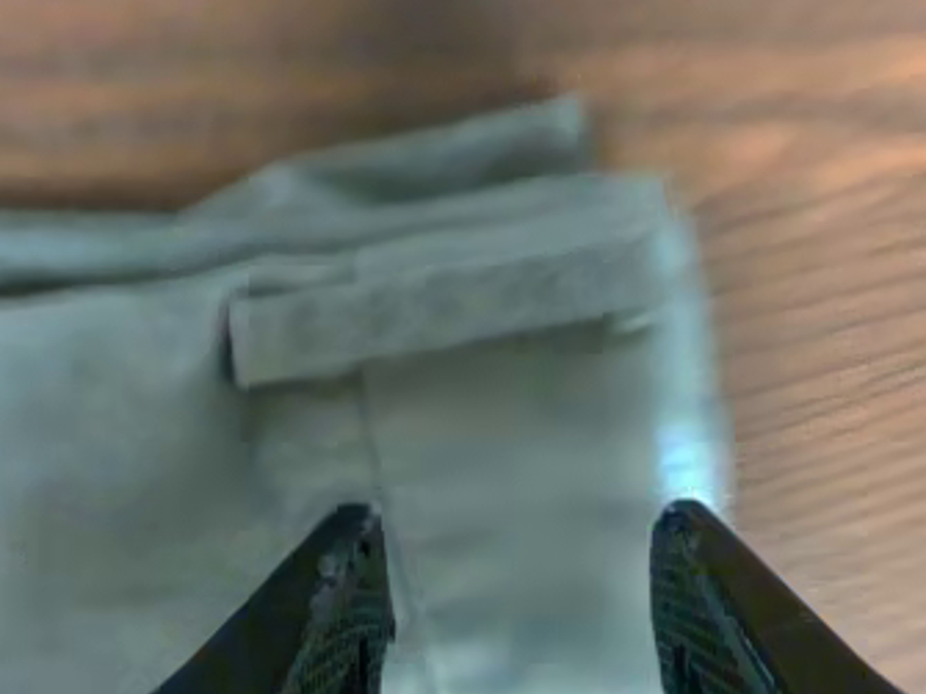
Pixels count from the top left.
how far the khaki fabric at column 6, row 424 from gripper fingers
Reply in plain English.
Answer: My estimate: 8.4 centimetres.
